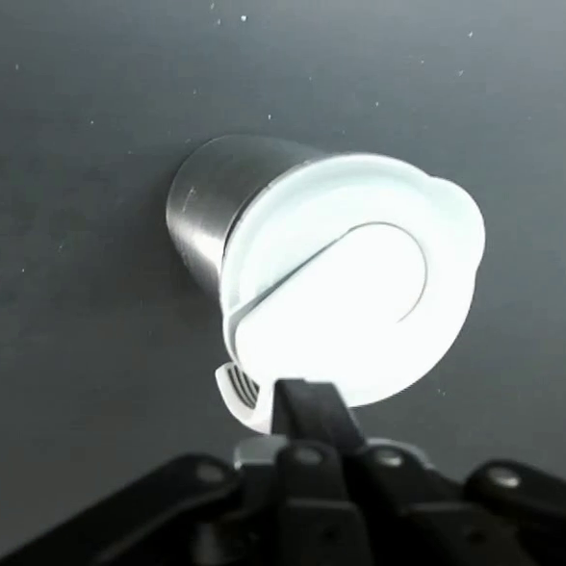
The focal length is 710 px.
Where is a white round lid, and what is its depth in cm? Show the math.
Position in the image: (359, 237)
Edges: (225, 256), (471, 298)
Apparent span = sqrt((471 - 225)^2 + (298 - 256)^2) = 250 px
Real span: about 8.4 cm
Depth = focal length * real span / apparent span = 710 * 8.4 / 250 = 23.9 cm
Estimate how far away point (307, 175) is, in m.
0.224
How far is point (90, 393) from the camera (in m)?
0.494
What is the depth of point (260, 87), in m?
0.440
